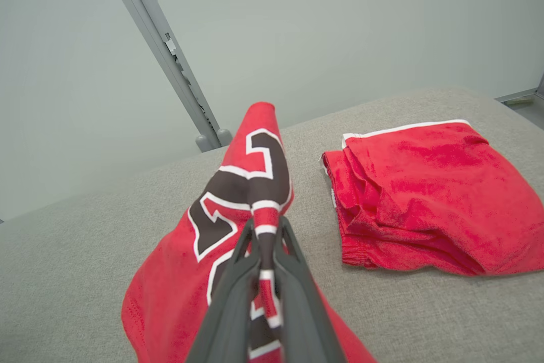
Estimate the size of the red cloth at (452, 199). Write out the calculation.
True span ~ 14.6 cm
Edges: (337, 214), (533, 190)
Span in the image = sqrt((533 - 337)**2 + (214 - 190)**2) = 197 px
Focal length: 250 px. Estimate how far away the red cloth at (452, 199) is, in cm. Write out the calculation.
Distance = focal length * true span / span in the image = 250 * 14.6 / 197 = 18.5 cm
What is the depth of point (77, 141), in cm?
74.7
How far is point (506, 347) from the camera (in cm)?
14.4
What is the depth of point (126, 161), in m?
0.81
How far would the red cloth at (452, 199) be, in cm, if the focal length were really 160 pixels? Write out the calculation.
Distance = focal length * true span / span in the image = 160 * 14.6 / 197 = 11.9 cm
